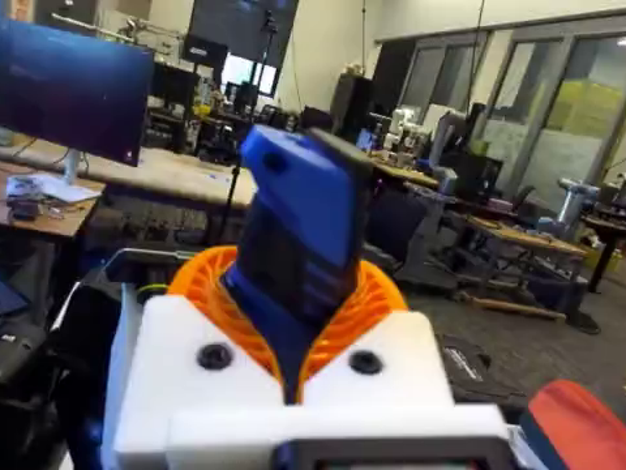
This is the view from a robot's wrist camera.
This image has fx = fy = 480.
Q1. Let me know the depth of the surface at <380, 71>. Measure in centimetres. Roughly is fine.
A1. Roughly 799 centimetres.

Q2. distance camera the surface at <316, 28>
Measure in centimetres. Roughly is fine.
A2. The surface at <316, 28> sits about 722 centimetres away.

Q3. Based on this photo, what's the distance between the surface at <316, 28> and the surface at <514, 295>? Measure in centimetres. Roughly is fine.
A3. About 478 centimetres apart.

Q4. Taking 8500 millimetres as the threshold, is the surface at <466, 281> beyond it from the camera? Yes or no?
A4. No

